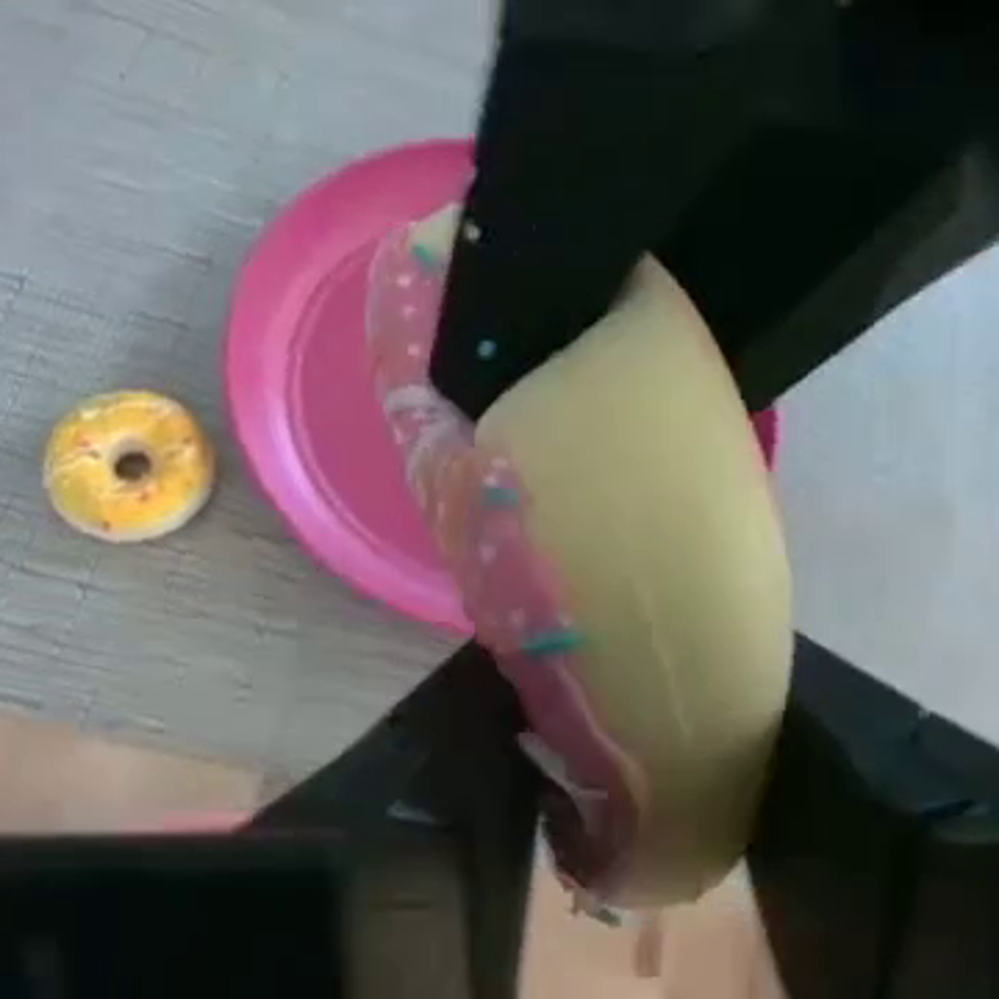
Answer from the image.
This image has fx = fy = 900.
Would shoving the pink plate @ (326,462) leftward bring it closer to the middle of the picture? Format: JSON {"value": "no"}
Which side edge of the image is the pink plate @ (326,462) not close to, right or left? Format: JSON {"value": "right"}
